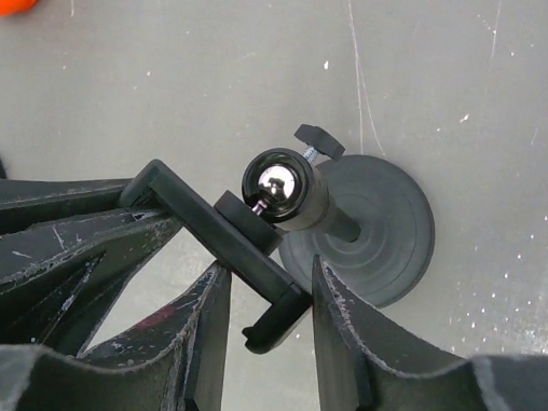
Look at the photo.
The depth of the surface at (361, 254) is 0.292 metres.
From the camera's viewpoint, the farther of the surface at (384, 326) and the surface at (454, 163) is the surface at (454, 163).
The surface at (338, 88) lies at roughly 0.331 metres from the camera.
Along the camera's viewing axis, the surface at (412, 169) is 0.303 metres out.
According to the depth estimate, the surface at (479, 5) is 0.303 metres from the camera.
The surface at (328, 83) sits 0.334 metres from the camera.
